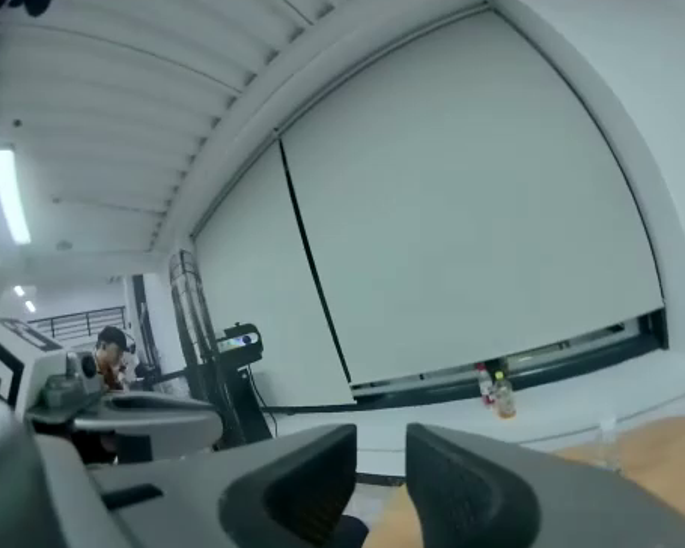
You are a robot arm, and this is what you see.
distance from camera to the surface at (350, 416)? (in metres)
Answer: The surface at (350, 416) sits about 1.407 metres away.
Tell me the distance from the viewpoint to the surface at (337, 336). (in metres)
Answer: Somewhere near 1.408 metres.
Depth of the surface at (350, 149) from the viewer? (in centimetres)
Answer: I'd say 138.2 centimetres.
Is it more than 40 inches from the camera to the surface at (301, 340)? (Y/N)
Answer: Y
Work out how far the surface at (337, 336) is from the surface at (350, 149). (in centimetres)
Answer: About 117.8 centimetres apart.
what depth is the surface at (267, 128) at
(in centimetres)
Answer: 175.9 centimetres, roughly.
